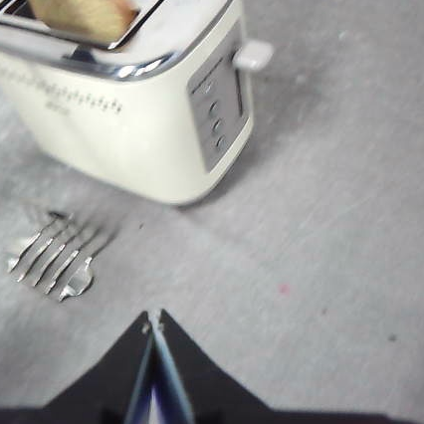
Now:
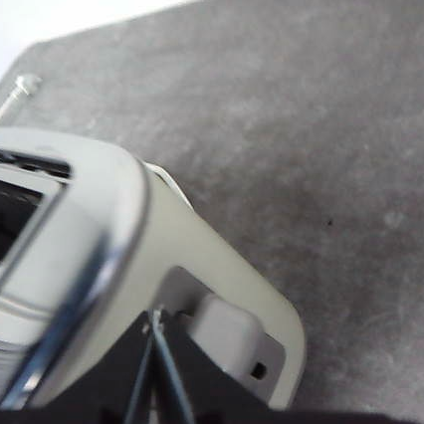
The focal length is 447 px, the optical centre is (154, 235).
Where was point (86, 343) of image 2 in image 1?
[213, 26]
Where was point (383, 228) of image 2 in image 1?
[294, 83]
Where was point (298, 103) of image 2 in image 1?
[251, 17]
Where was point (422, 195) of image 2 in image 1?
[316, 70]
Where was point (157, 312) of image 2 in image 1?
on the gripper
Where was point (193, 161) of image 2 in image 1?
hidden
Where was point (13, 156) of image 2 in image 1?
out of view
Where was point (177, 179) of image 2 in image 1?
hidden
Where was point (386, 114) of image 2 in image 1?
[303, 31]
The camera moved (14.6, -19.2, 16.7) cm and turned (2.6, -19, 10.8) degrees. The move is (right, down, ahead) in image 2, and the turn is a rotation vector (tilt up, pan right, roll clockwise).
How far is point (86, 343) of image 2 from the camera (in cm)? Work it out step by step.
Match in image 1: (213, 26)
Lens distortion: small
Without the rotation = (213, 26) rotated by (-2.6, 19, -10.8) degrees = (329, 11)
Disparity in y = 11 − 343 = -332 px
Pixels from centre = 11 − 235 = -224 px
Depth = (focal length × move down − pixels from centre × move ahead) ÷ disparity = (447 × (-19.2) − (-224) × 16.7) ÷ (-332) = (-8582.4 − (-3740.8)) ÷ (-332) = -4841.6 ÷ (-332) = 14.6 cm
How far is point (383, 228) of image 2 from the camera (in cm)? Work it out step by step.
Match in image 1: (294, 83)
Lens distortion: small
Without the rotation = (294, 83) rotated by (-2.6, 19, -10.8) degrees = (441, 40)
Disparity in y = 40 − 228 = -188 px
Pixels from centre = 40 − 235 = -195 px
Depth = (focal length × move down − pixels from centre × move ahead) ÷ disparity = (447 × (-19.2) − (-195) × 16.7) ÷ (-188) = (-8582.4 − (-3256.5)) ÷ (-188) = -5325.9 ÷ (-188) = 28.3 cm
